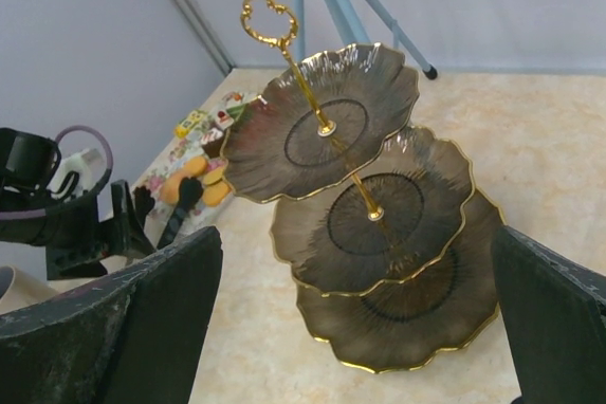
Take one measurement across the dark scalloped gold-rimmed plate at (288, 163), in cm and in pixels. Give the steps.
Physical span: about 16.4 cm
Edge pixels: (228, 182), (405, 66)
Span in pixels = sqrt((405 - 228)^2 + (182 - 66)^2) = 212 px
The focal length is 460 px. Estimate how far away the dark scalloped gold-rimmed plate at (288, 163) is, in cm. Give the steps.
Distance = focal length * physical span / span in pixels = 460 * 16.4 / 212 = 35.6 cm
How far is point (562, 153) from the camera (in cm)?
57.7
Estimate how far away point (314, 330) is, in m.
0.488
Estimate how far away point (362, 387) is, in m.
0.468
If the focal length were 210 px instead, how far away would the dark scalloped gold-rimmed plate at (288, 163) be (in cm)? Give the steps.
Distance = focal length * physical span / span in pixels = 210 * 16.4 / 212 = 16.2 cm
